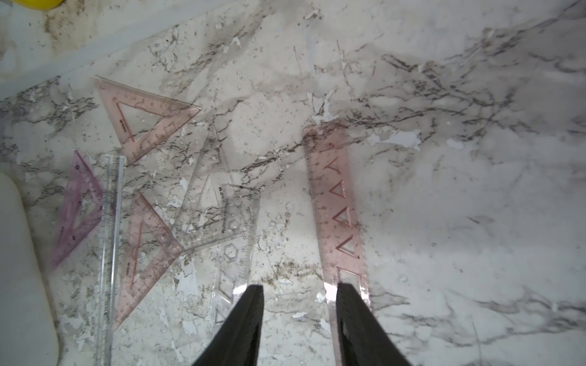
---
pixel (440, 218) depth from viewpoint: 13.3 centimeters
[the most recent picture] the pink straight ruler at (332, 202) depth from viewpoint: 14.8 centimeters
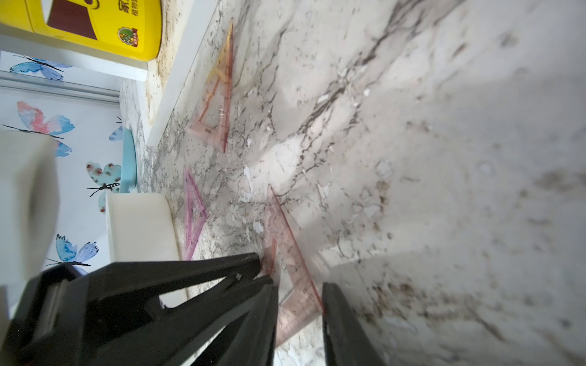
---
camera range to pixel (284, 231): 12.0 centimeters
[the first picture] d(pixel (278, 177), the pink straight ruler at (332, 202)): 4.4 centimeters
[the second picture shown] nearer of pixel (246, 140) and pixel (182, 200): pixel (246, 140)
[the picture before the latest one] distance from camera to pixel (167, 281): 18.4 centimeters
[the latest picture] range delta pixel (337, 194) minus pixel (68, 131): -50.2 centimeters
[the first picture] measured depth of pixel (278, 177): 15.6 centimeters
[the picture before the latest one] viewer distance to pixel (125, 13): 16.5 centimeters
